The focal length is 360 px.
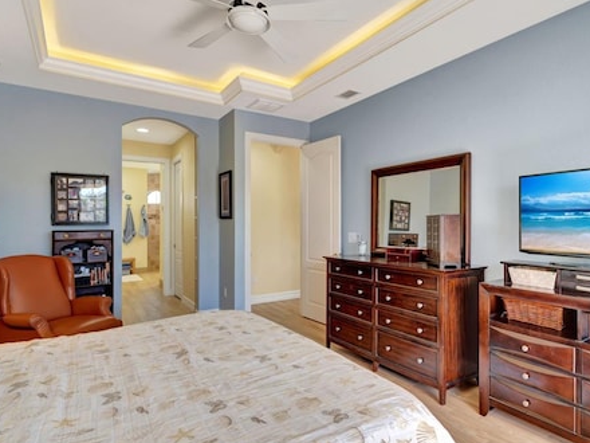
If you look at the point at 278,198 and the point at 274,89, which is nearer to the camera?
the point at 274,89

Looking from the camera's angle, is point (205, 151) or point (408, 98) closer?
point (408, 98)

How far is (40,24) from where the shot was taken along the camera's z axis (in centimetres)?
275

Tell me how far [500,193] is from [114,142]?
4.00 metres

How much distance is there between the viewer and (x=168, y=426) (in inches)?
42.7

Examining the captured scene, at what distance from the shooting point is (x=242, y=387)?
51.7 inches

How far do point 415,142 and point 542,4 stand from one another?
143 centimetres

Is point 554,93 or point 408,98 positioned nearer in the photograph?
point 554,93

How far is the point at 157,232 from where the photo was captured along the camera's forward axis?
928 centimetres

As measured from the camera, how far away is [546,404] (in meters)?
1.95

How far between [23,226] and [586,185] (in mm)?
4850

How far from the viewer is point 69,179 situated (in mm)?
4034

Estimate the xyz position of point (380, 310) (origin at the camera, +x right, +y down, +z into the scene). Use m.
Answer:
(0.74, 0.76, 2.99)

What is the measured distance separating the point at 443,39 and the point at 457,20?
0.77 ft

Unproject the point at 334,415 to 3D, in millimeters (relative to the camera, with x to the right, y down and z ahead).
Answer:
(126, 593, 1087)

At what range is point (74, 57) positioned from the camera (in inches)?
137

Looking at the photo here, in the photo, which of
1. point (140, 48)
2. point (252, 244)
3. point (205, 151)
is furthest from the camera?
point (252, 244)

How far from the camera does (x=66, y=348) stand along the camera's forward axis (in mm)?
1812

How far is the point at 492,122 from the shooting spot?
8.69 ft

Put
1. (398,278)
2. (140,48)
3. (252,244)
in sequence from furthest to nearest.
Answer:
(252,244)
(140,48)
(398,278)

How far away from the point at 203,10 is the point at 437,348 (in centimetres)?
299

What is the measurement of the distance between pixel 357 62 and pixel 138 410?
2.83 m

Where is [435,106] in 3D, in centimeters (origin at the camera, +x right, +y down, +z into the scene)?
(127, -103, 311)
